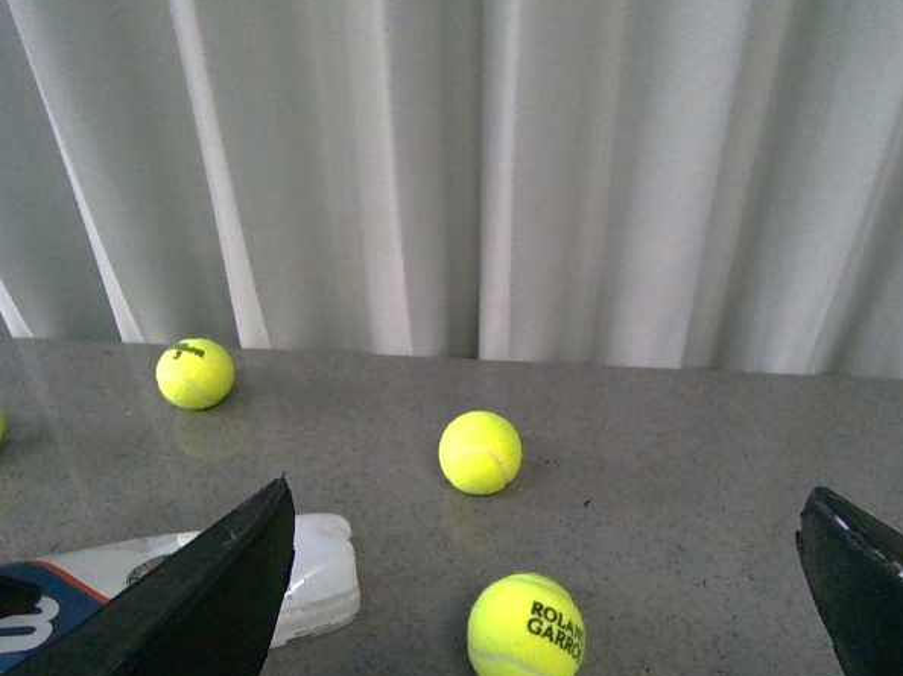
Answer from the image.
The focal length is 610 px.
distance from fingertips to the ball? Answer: About 25.6 cm.
